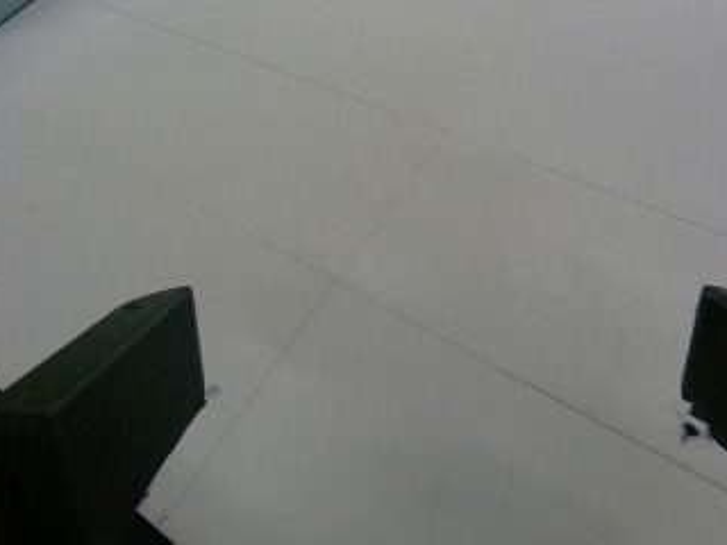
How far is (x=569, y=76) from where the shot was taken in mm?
243

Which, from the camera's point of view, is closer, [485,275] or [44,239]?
[485,275]

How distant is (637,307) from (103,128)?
0.282 m

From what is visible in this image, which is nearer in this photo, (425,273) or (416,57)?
(425,273)

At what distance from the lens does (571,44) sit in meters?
0.254

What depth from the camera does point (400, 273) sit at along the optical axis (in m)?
0.207

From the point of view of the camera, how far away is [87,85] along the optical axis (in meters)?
0.300

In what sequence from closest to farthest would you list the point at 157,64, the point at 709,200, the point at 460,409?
1. the point at 460,409
2. the point at 709,200
3. the point at 157,64

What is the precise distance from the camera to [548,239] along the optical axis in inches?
7.97

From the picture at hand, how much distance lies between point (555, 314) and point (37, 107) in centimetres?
30.6

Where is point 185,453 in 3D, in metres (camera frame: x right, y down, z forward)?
(-0.065, 0.067, 0.186)

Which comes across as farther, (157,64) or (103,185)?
(157,64)

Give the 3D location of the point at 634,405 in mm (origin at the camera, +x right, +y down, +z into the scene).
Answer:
(95, 46, 166)

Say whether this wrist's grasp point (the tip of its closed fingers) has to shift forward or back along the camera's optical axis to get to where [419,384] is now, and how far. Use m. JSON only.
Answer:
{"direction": "forward", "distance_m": 0.072}

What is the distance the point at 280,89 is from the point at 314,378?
164 millimetres

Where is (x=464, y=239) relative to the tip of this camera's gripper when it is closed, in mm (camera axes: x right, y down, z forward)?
(27, -21, 98)

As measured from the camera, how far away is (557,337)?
18.2 centimetres

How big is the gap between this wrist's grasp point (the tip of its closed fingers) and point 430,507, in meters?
0.089

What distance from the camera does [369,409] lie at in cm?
18.2

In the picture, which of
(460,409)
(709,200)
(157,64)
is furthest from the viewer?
(157,64)

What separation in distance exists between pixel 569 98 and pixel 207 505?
0.237 metres

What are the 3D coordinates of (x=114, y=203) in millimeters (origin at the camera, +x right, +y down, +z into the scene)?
(-123, -34, 252)

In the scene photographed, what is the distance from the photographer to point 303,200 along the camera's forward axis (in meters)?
0.234

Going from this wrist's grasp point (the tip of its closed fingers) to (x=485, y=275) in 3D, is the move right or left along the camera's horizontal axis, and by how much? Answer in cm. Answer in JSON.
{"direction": "right", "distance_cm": 3.4}

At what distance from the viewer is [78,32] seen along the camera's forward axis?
32.8cm

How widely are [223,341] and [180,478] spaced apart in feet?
0.172

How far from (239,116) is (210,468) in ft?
0.578
